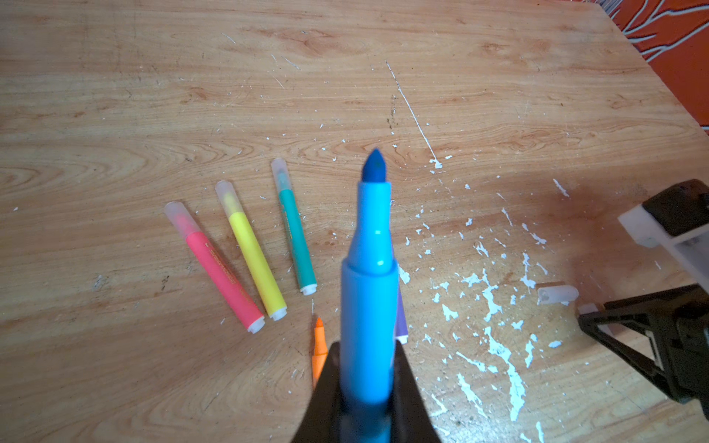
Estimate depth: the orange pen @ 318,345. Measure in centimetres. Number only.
20.6

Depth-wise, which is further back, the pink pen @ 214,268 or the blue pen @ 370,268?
pink pen

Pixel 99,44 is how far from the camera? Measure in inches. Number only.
11.7

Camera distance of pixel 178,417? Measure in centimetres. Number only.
18.2

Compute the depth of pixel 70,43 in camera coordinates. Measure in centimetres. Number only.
29.0

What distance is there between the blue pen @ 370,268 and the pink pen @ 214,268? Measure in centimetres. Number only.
20.2

